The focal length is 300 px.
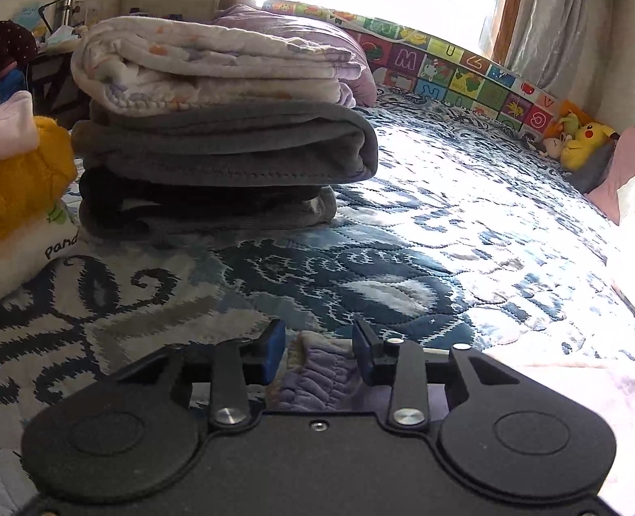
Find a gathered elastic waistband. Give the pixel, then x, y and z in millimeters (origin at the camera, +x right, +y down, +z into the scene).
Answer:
(318,375), at (0, 53, 130)

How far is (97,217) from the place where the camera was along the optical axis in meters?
0.202

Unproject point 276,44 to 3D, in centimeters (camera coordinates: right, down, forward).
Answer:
(-3.1, -15.9, 18.4)

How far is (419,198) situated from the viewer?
0.398 metres

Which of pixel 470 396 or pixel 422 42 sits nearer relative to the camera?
pixel 470 396

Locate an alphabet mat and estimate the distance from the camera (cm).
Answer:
(461, 84), 124.6 cm

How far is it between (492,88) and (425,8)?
544 mm

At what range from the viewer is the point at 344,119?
0.660 feet

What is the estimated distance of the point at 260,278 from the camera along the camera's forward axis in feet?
0.711

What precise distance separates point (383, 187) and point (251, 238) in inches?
8.87

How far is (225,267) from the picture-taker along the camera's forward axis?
216mm

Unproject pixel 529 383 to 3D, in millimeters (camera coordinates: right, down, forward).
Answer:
(58, 35, 63)

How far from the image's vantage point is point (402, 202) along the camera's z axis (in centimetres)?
37.9

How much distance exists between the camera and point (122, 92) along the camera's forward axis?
0.476ft

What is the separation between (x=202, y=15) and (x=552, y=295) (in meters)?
1.770

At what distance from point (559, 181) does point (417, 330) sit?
4.271 ft

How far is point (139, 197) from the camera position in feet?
0.671

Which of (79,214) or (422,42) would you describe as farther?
(422,42)

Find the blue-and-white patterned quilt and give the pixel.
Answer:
[440,247]

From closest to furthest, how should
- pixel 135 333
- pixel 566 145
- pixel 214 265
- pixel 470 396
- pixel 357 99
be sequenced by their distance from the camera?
1. pixel 470 396
2. pixel 135 333
3. pixel 214 265
4. pixel 357 99
5. pixel 566 145
